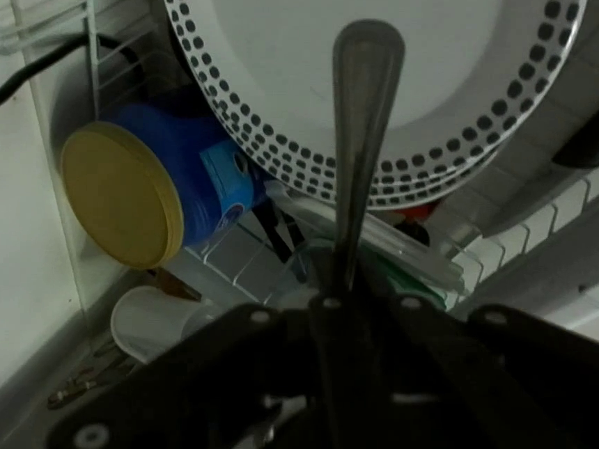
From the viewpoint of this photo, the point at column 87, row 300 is 83 centimetres away.
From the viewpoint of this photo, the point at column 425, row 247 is 46 centimetres away.
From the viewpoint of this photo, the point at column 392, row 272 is 51 centimetres away.
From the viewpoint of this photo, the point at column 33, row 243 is 61 centimetres away.
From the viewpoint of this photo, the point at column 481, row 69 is 29 centimetres away.
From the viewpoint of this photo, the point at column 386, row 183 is 37 centimetres away.
